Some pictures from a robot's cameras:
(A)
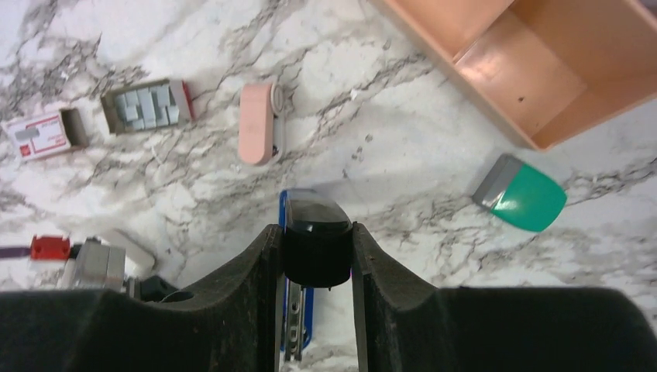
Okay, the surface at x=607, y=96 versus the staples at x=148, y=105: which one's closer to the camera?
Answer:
the surface at x=607, y=96
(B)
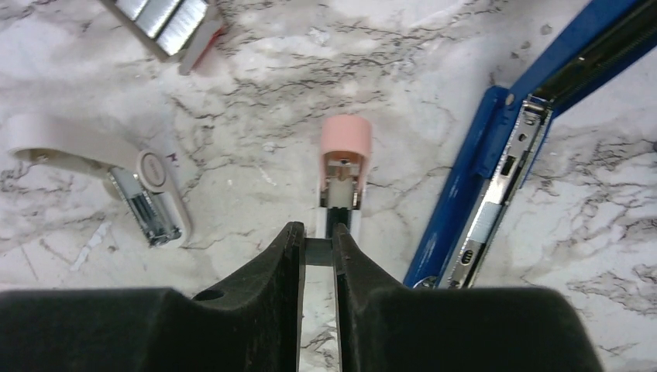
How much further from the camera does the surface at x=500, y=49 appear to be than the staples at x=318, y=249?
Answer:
25mm
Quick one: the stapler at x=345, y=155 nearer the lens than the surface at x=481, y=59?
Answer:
yes
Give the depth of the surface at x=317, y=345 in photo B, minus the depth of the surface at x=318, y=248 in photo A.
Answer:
121mm
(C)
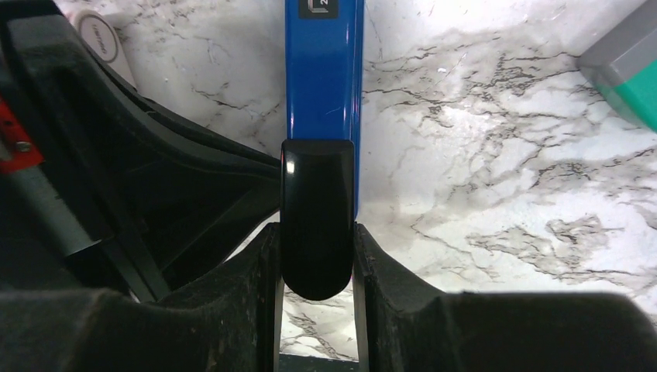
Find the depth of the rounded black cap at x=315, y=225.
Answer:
123mm
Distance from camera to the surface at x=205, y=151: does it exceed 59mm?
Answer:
yes
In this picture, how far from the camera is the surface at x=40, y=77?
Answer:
63mm
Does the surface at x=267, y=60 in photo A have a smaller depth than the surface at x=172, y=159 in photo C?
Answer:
no
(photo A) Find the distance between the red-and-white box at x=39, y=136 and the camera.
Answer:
317mm
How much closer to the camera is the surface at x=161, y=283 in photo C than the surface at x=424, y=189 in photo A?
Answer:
154mm
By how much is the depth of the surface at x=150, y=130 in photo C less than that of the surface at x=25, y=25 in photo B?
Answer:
100mm
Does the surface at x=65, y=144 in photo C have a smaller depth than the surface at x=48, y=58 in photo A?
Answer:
yes
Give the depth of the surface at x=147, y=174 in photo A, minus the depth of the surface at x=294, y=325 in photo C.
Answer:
79mm
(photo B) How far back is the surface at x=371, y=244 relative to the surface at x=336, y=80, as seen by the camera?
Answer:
31mm
